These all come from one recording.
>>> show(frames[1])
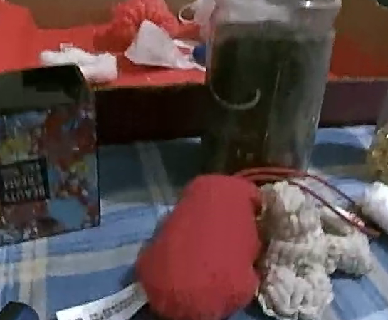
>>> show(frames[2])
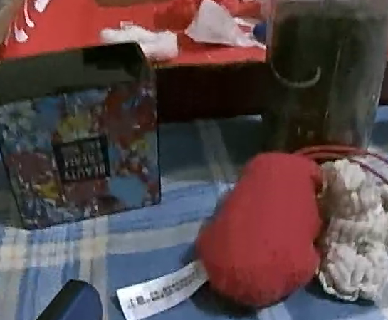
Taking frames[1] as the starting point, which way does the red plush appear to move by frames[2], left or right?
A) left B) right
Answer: B)
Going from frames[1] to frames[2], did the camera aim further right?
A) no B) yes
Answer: A)
